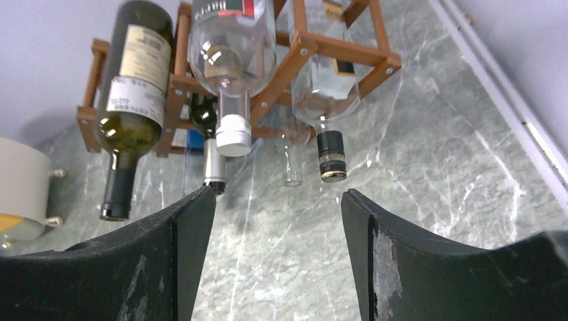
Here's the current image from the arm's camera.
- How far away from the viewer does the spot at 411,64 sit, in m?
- 0.482 metres or so.
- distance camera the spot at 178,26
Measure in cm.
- 38.4 centimetres.
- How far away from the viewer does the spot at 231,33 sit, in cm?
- The depth is 27.7 centimetres.
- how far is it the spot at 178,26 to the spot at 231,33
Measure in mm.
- approx 152 millimetres
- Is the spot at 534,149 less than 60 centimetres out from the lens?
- yep
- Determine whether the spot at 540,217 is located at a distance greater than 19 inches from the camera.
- nope
